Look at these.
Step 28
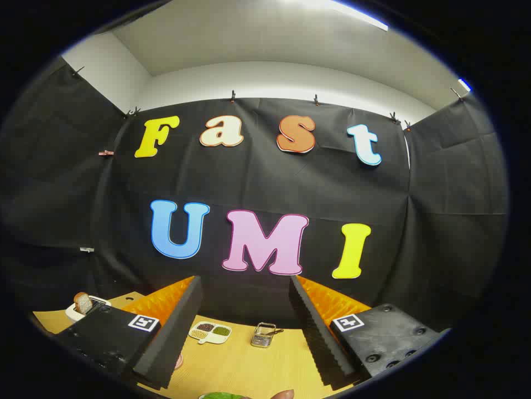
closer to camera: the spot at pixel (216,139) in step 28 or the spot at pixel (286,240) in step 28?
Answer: The spot at pixel (286,240) in step 28
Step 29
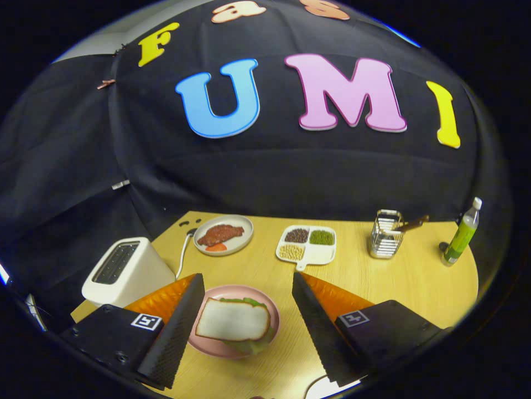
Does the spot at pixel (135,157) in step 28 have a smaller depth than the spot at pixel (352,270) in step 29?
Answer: Nope
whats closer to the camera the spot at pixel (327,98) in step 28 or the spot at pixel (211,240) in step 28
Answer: The spot at pixel (211,240) in step 28
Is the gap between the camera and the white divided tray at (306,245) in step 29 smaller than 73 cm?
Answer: Yep
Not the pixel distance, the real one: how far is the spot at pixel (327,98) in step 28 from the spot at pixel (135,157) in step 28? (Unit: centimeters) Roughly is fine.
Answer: 124 cm
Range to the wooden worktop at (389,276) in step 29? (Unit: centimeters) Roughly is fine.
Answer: 31 cm
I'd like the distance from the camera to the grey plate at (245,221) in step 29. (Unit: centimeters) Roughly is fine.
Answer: 59 cm
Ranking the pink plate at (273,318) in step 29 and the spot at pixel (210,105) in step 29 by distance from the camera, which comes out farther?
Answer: The spot at pixel (210,105) in step 29
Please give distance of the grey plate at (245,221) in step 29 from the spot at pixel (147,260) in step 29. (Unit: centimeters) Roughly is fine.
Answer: 35 cm
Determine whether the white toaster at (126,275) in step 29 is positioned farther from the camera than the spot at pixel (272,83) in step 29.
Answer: Nope
